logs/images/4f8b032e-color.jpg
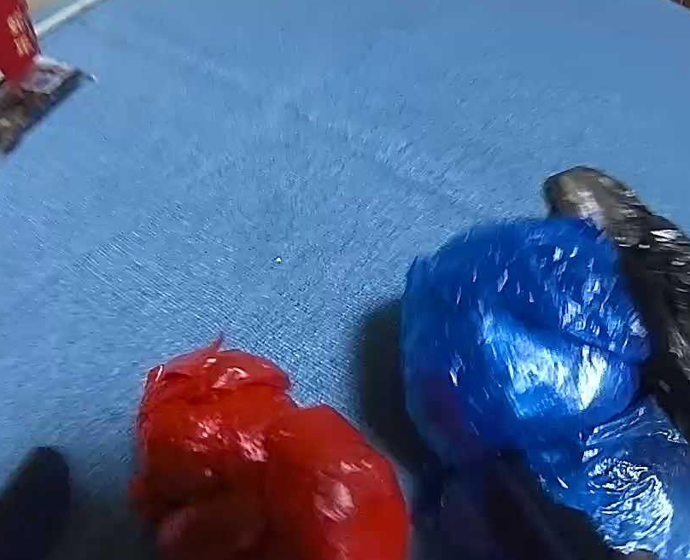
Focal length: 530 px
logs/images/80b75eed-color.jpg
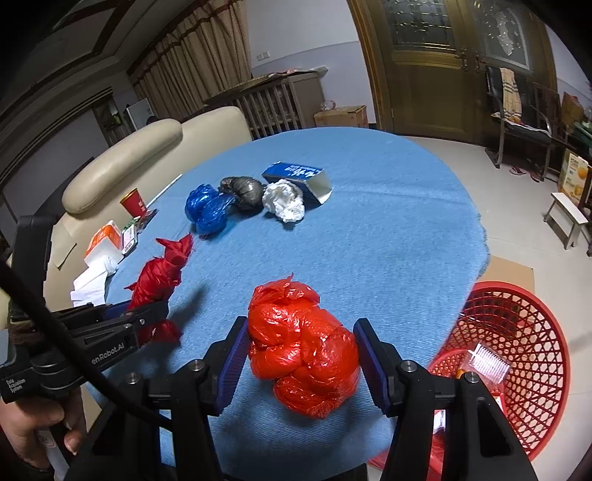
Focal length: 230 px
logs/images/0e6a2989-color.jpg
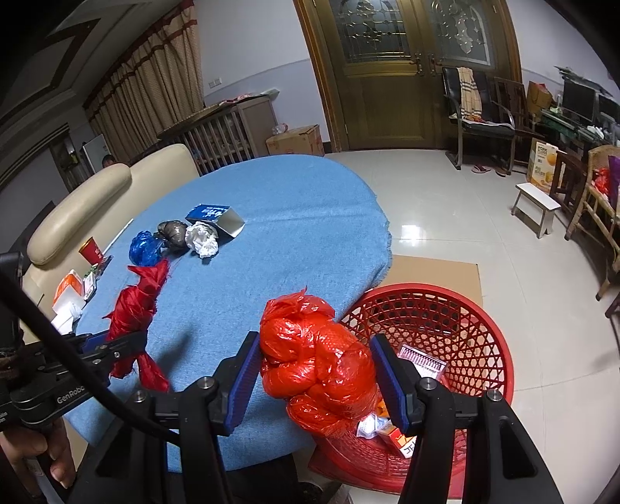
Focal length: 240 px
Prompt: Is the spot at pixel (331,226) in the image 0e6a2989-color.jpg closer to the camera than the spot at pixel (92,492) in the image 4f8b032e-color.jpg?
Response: no

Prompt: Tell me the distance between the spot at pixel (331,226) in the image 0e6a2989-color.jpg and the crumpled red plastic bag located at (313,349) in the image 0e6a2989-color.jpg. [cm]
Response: 25.1

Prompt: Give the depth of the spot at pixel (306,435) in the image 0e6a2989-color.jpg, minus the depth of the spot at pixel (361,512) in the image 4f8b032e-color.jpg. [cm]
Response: 9.6

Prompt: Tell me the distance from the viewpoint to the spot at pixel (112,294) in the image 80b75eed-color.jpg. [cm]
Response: 32.3

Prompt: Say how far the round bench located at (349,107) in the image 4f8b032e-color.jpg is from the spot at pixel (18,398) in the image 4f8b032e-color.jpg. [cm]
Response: 20.0

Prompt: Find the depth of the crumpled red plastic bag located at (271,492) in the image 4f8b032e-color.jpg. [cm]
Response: 9.6

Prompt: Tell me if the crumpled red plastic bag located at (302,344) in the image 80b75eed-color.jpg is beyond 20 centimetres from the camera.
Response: no

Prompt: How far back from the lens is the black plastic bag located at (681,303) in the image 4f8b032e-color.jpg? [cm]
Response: 12.5

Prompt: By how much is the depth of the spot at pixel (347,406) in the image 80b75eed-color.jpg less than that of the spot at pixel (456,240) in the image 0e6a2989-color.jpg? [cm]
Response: 97.1

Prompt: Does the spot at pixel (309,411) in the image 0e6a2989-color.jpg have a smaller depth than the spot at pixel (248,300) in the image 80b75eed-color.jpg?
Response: yes

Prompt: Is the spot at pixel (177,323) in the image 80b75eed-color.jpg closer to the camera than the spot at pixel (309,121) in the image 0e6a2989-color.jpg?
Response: yes

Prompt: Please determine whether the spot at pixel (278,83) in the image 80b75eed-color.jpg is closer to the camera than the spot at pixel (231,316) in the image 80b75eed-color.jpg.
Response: no

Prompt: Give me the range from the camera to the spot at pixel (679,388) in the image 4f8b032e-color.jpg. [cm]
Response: 11.6

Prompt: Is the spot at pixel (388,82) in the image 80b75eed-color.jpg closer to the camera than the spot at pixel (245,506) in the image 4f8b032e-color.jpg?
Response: no

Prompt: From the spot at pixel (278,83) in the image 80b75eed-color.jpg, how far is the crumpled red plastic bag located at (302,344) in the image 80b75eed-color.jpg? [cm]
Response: 219.8

